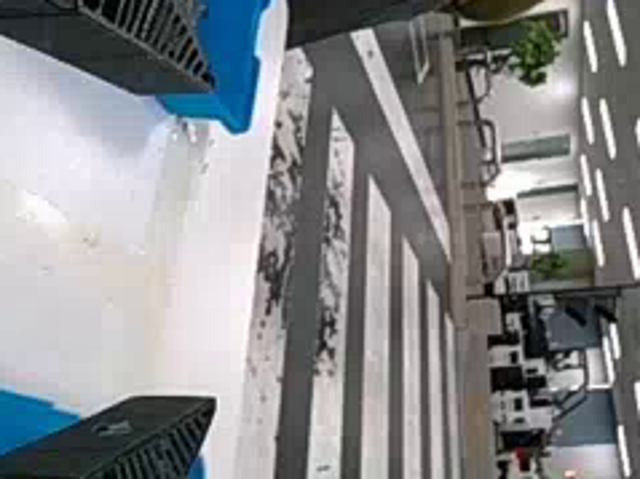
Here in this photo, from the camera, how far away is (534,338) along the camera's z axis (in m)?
9.355

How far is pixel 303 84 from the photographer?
10.641 feet

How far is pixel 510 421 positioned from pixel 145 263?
31.377 ft

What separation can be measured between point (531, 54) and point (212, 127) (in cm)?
908.6

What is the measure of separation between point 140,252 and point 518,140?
9.051 meters

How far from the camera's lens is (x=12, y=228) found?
17.65 inches

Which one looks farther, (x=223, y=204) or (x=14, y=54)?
(x=223, y=204)

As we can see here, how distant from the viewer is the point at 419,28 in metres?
7.115

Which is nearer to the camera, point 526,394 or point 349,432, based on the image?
point 349,432

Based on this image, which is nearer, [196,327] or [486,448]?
[196,327]

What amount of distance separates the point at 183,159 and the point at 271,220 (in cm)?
197.1

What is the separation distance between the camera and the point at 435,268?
6166mm

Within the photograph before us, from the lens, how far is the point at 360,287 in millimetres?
3654

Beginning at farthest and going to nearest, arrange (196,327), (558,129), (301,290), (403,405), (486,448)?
1. (558,129)
2. (486,448)
3. (403,405)
4. (301,290)
5. (196,327)

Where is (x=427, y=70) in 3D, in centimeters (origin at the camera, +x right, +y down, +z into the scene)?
(138.5, -217.3, 736.2)

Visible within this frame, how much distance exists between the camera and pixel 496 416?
908.7cm

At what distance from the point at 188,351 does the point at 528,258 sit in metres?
8.837

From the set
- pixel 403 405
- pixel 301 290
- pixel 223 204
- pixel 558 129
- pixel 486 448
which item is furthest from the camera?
pixel 558 129

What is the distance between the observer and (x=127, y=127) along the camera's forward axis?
57.5 centimetres

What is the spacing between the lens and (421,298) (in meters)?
5.350

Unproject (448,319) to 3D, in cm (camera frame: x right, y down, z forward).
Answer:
(150.7, 94.2, 665.2)

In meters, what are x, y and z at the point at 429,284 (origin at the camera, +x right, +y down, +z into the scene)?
(1.123, 0.465, 5.819)

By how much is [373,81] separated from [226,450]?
4.281 metres
